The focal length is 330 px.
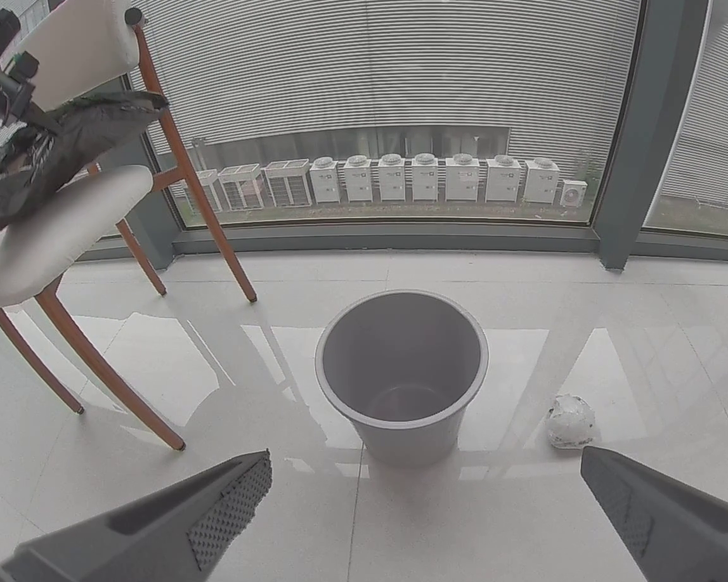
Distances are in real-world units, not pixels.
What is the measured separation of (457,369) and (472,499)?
0.696 ft

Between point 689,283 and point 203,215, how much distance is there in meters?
1.264

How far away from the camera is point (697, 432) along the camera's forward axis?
40.1 cm

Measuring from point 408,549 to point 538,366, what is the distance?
415 mm

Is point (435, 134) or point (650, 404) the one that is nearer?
point (650, 404)

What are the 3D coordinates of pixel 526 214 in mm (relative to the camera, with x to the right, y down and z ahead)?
(462, -224, 865)

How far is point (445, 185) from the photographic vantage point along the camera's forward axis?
2.819 feet

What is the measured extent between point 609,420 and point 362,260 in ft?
2.326

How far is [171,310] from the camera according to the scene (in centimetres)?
88.4

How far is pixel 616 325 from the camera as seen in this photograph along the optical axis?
62.1cm

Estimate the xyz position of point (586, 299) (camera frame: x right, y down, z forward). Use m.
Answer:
(0.540, 0.020, 0.692)

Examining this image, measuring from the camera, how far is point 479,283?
2.589 feet

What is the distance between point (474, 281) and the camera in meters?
0.799

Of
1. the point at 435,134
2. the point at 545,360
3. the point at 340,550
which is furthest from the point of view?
the point at 435,134

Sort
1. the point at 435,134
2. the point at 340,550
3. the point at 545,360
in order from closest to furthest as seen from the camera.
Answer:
the point at 340,550
the point at 545,360
the point at 435,134

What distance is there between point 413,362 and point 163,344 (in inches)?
25.38

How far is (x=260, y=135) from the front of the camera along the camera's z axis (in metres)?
0.853

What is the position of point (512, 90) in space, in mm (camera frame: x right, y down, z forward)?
(336, -483, 661)

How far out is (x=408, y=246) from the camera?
3.019ft

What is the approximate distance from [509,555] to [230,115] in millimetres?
1124

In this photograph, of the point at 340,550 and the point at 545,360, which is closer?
the point at 340,550

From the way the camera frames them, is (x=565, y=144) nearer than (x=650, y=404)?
No

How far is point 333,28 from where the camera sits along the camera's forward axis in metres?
0.646
